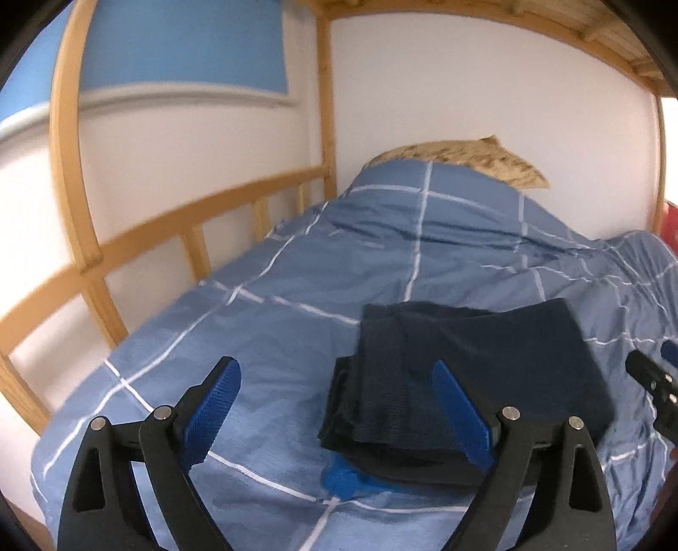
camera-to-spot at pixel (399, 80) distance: 87.4 centimetres.
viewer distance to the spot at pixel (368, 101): 98.0 centimetres.
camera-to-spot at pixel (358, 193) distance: 76.0 centimetres.
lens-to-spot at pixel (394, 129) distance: 101.1 centimetres.
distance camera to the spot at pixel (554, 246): 65.3 centimetres.
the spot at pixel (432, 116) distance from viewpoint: 91.3 centimetres.
